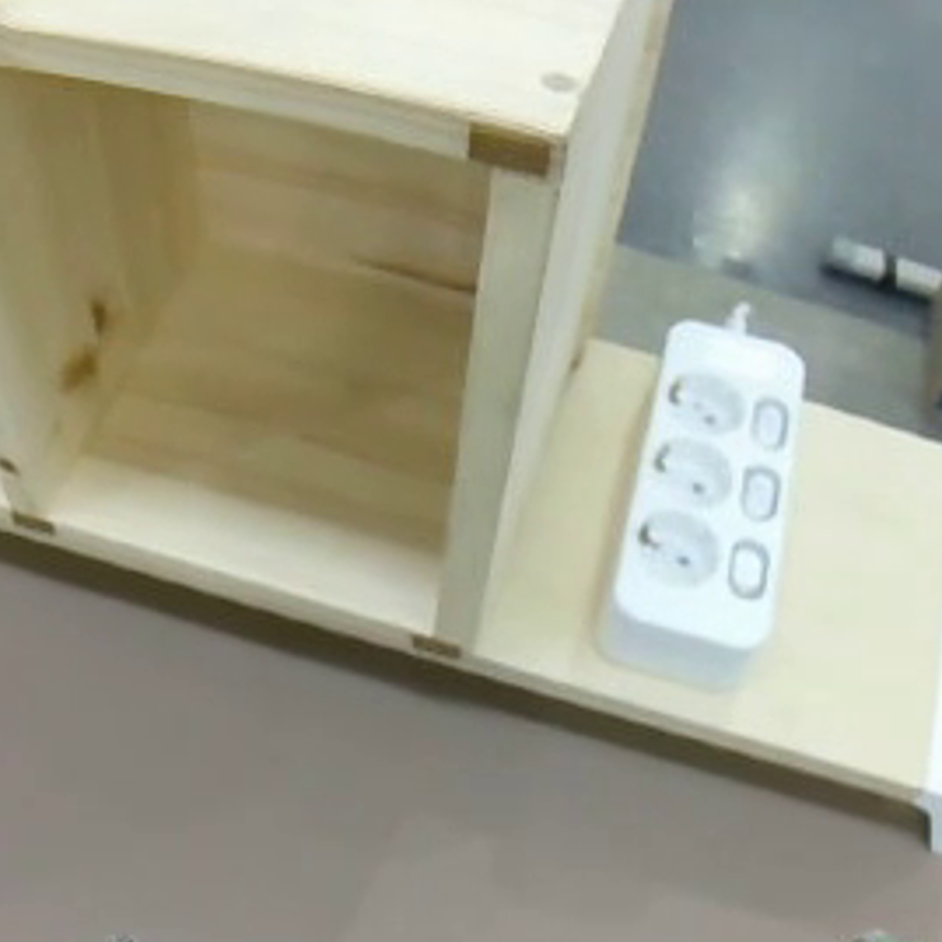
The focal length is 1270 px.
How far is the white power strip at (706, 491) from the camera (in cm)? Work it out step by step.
Actual size ≈ 7.0 cm
Edges: (636, 477), (791, 510)
Apparent size = √((791 - 636)² + (510 - 477)²) = 158 px
Distance = focal length · actual size / apparent size = 1270 · 7.0 / 158 = 56.3 cm
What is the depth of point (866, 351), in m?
1.916
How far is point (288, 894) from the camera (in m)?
0.539
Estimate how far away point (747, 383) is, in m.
0.585
